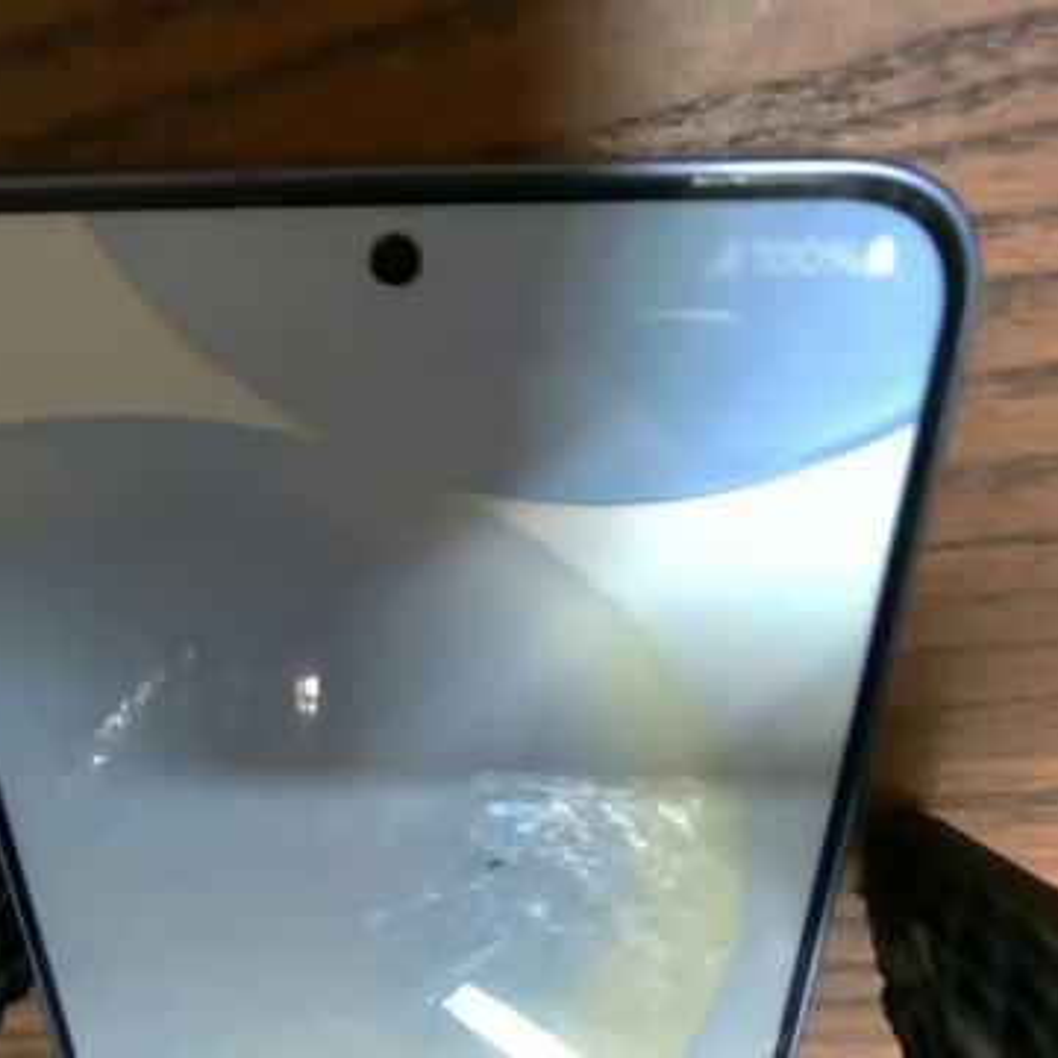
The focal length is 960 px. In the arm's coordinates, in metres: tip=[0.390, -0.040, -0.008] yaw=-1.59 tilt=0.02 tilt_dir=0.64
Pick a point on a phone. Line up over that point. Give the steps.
Phone: at (412, 465)
Where the gripper would land: (416, 868)
Offset right in the picture: about 0.000 m
Offset up in the picture: about 0.044 m
Picture right, in the arm's axes = (cos(yaw), sin(yaw)) = (cos(-1.59), sin(-1.59)) = (-0.019, -1.000)
Picture up, in the arm's axes = (-sin(yaw), cos(yaw)) = (1.000, -0.019)
Move = offset right * picture right + offset up * picture up = 0.000 * (-0.019, -1.000) + 0.044 * (1.000, -0.019) = (0.044, -0.001) m
Target = tip + move = (0.390, -0.040) + (0.044, -0.001) = (0.434, -0.041) m
Distance to move = sqrt(0.044^2 + (-0.001)^2) = 0.044 m
Lined up already (within 0.02 m)? 0.044 >= 0.02, so no
